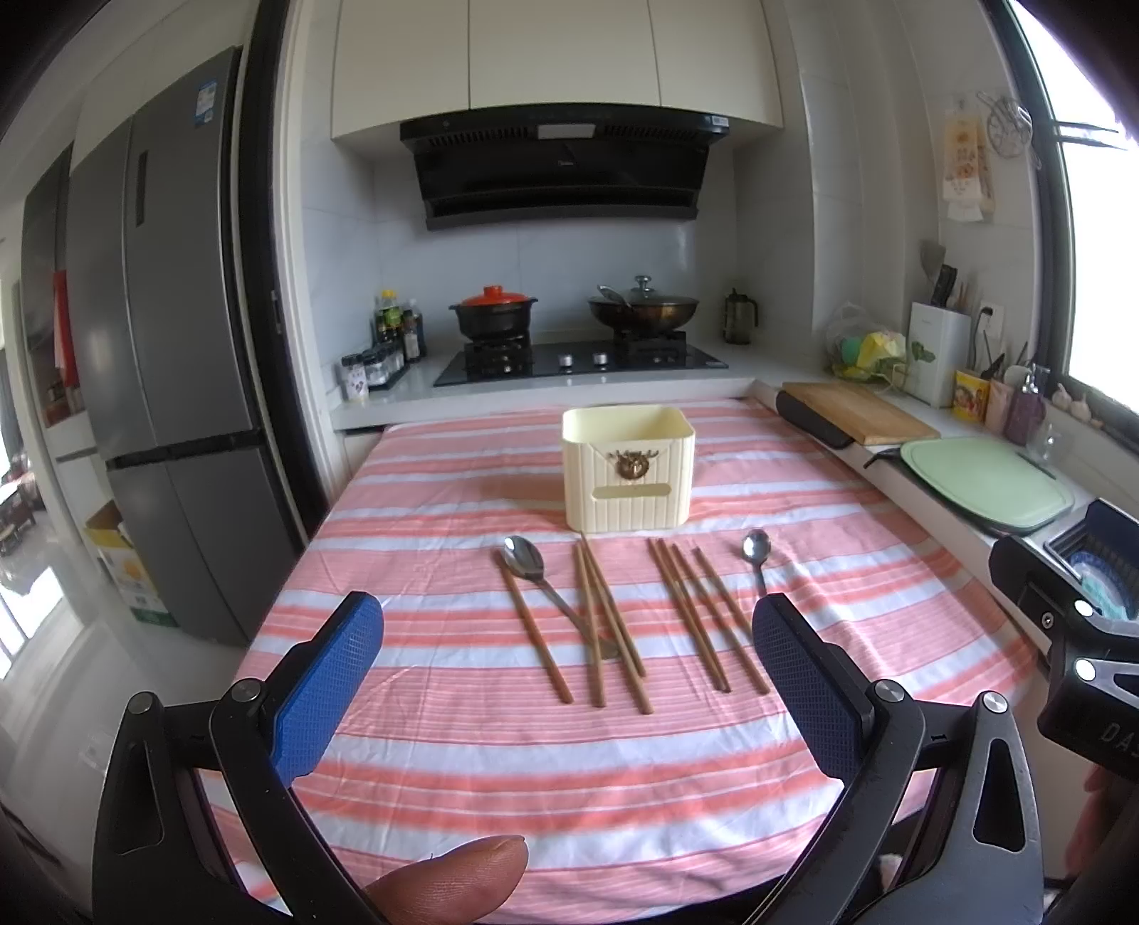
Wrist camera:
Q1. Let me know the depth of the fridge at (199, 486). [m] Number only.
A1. 0.902

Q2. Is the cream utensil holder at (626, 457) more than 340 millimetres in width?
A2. no

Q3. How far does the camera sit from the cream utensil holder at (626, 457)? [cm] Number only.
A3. 50.3

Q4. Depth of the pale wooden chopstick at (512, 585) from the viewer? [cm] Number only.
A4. 46.7

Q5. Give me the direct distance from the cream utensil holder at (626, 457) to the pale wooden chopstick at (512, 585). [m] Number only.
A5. 0.194

